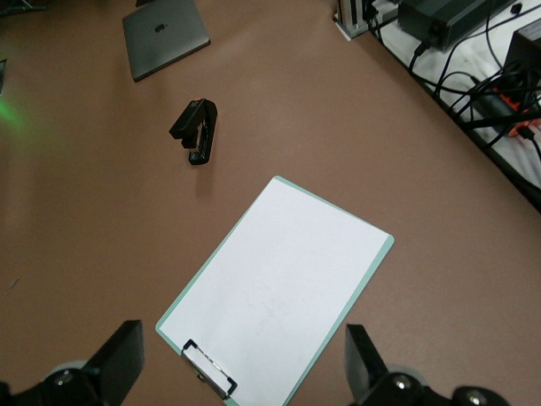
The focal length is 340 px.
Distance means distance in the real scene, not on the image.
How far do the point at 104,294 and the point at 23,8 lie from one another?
4.114 feet

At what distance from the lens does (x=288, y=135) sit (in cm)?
62.1

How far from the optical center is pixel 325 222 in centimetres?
51.6

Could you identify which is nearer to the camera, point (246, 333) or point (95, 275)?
point (246, 333)

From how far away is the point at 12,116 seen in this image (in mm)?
931

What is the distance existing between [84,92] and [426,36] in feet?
2.652

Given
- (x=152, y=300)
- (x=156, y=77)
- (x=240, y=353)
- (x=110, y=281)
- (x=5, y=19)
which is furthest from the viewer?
(x=5, y=19)

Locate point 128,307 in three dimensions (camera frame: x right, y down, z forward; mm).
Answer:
(-228, 167, 544)

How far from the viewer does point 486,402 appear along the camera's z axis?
9.2cm

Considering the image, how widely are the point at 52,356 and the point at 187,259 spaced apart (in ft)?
0.865

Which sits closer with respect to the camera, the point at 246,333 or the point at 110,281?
the point at 246,333

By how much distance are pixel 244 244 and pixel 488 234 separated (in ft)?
1.114

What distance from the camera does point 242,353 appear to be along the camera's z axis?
1.500 feet

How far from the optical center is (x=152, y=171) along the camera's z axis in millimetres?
675

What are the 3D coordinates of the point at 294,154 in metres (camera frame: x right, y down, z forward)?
(0.041, -0.084, 0.597)

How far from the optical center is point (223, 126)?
0.679 m

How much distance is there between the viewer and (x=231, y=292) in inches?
19.85

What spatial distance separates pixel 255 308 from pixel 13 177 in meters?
0.693

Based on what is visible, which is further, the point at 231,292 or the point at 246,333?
the point at 231,292

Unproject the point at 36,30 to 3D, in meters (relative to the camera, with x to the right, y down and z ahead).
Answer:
(-0.790, -0.584, 1.154)

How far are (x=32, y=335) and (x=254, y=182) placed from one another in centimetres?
45.5

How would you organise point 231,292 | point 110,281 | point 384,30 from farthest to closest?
1. point 384,30
2. point 110,281
3. point 231,292

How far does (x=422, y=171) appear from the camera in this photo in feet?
1.688
